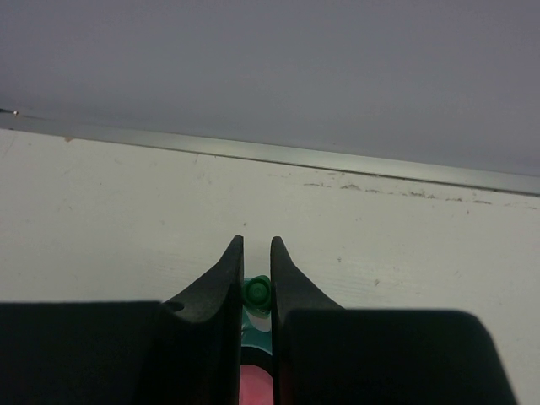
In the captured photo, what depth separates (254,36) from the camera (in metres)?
0.234

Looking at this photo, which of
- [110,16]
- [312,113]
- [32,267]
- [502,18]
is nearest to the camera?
[502,18]

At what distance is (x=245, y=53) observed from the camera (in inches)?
9.97

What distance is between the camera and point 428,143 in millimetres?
347

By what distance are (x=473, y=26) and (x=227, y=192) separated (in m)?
0.258

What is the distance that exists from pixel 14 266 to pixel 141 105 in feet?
0.709

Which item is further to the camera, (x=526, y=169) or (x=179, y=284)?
(x=526, y=169)

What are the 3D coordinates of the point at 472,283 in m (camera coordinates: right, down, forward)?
(0.204, 0.081, 0.337)

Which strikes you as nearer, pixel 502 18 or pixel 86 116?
pixel 502 18

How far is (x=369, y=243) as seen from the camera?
34.9cm

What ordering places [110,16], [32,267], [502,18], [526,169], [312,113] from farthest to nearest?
[526,169] > [32,267] > [312,113] > [110,16] > [502,18]

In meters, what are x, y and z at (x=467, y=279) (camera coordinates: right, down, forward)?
(0.200, 0.077, 0.338)

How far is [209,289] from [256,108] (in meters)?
0.265

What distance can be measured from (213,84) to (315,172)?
0.144 meters

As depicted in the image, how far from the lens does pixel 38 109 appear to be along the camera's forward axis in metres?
0.387

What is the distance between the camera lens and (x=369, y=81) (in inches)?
10.44

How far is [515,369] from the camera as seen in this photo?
316 mm

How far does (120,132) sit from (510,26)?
1.260 ft

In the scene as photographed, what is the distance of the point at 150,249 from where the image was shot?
348mm

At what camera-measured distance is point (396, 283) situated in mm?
338

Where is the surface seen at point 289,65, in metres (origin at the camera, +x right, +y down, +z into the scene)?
(0.011, -0.111, 0.260)

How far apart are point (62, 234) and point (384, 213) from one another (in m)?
0.350

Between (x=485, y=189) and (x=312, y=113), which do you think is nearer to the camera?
(x=312, y=113)
